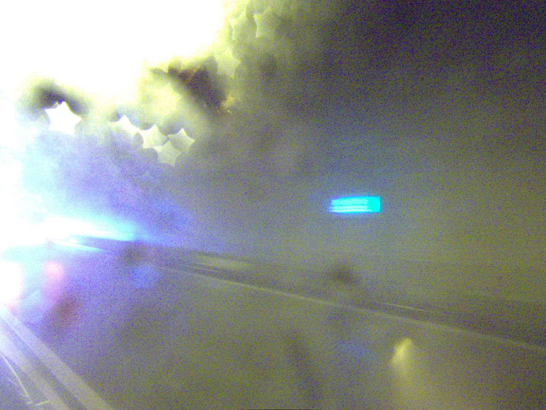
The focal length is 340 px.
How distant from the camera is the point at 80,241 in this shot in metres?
9.31

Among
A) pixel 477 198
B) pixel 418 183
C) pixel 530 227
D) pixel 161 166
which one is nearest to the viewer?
pixel 530 227

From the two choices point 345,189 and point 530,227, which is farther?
point 345,189

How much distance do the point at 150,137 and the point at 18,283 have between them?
21.1ft

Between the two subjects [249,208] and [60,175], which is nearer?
[249,208]

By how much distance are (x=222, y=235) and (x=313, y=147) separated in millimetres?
3812

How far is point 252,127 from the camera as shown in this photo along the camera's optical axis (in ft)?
28.7

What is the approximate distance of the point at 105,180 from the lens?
16.0 metres

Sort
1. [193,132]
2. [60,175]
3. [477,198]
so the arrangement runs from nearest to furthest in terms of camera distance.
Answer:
[477,198] → [193,132] → [60,175]

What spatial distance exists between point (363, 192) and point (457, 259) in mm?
2080

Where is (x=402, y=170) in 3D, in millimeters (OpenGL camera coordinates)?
(2381, 616, -6157)

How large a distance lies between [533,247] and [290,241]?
4590mm

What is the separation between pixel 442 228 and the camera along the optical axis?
5.61 m

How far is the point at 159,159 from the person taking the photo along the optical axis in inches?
476

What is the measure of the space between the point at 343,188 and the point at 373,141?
1115mm

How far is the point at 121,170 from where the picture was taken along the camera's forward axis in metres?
14.6

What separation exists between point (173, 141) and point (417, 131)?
795cm

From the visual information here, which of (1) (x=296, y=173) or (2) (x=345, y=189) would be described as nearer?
(2) (x=345, y=189)

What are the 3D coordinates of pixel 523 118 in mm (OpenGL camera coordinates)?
(3675, 1231, -4865)

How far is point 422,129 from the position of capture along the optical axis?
229 inches

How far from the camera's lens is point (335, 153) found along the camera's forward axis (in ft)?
23.5

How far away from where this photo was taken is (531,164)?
15.8 feet

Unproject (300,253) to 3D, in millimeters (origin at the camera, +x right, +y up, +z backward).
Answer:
(628, -1054, -7690)
